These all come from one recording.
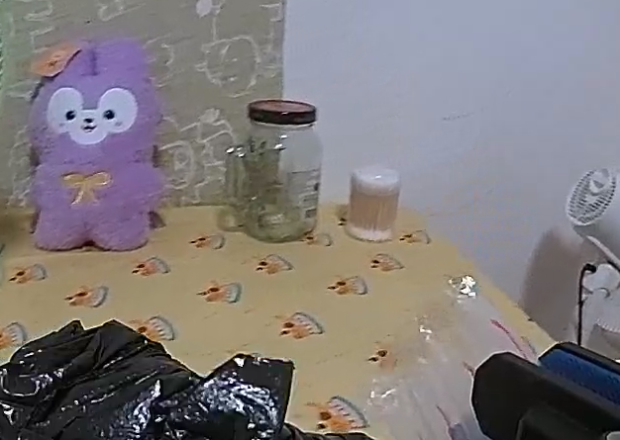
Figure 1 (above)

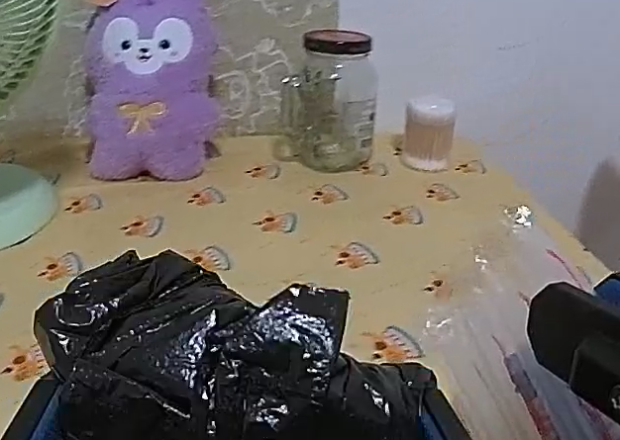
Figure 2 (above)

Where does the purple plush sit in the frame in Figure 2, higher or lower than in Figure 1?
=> higher
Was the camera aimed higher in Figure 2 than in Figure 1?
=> no
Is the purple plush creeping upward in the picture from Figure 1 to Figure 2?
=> yes
